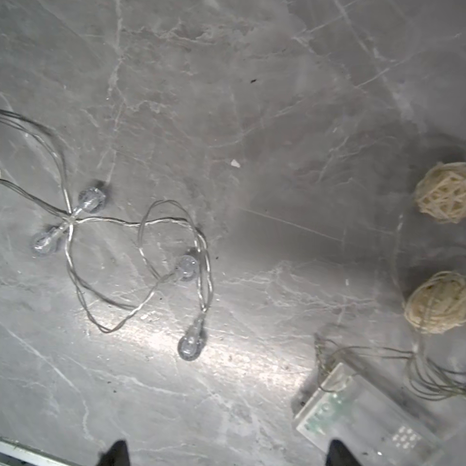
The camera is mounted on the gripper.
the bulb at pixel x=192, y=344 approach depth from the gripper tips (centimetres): 12
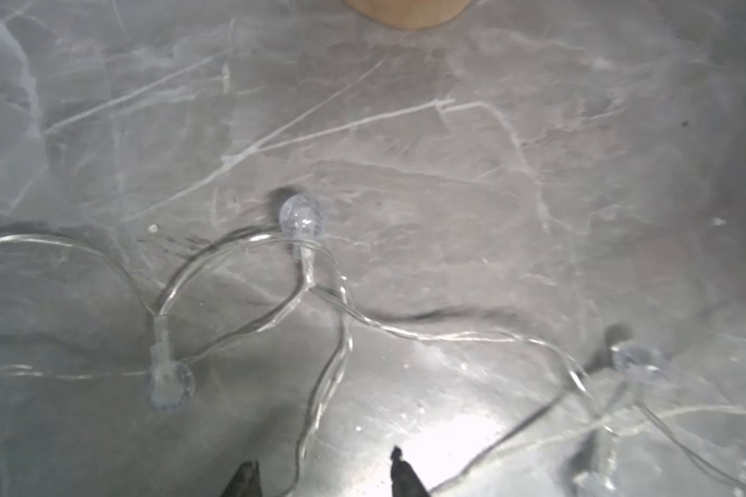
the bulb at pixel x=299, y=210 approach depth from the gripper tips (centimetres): 7
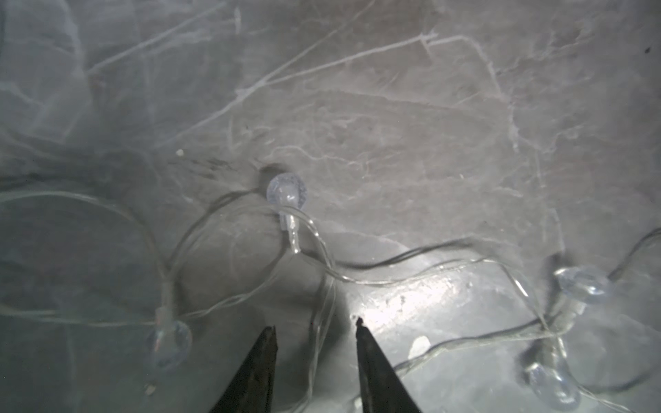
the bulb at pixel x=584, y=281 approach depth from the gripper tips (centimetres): 3
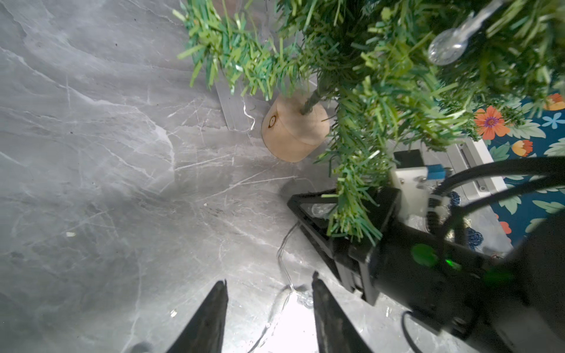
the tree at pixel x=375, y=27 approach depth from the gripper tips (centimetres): 8
